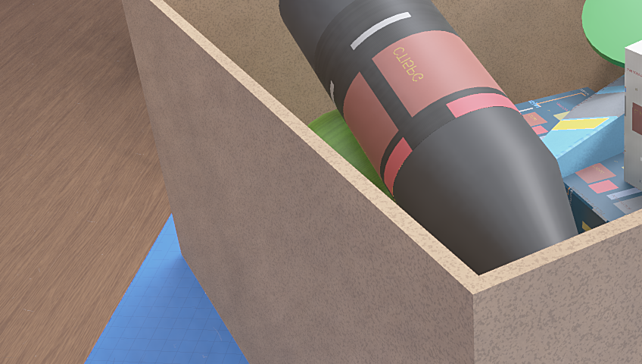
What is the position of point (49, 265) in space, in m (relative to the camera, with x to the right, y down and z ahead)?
(-0.667, 0.204, 2.081)

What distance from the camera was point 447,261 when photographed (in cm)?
17.9

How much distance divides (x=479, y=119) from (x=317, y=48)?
0.284 ft

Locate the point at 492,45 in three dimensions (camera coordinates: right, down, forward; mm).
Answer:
(106, -84, 525)

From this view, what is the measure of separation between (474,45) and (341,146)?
0.177m

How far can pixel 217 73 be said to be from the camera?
0.966ft

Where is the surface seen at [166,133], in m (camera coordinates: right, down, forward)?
(-0.077, -0.024, 0.419)

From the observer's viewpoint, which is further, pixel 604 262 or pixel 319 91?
pixel 319 91

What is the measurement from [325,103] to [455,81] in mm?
174

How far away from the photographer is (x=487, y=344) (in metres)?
0.177

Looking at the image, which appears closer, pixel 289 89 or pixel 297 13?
pixel 297 13

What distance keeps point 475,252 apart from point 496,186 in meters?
0.024

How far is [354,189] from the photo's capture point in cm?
21.0

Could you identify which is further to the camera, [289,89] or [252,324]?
[289,89]

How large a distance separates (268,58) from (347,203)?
25.6 centimetres

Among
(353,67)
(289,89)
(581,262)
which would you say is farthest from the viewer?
(289,89)

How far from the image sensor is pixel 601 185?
0.379m

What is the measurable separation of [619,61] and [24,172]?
2326 mm

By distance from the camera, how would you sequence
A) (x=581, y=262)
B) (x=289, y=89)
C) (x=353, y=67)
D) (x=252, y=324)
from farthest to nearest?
(x=289, y=89)
(x=252, y=324)
(x=353, y=67)
(x=581, y=262)

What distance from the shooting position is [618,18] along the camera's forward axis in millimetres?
452

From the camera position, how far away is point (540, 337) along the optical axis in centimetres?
18.4

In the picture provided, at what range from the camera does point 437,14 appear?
1.160 feet

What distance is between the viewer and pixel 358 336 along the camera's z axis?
9.57 inches
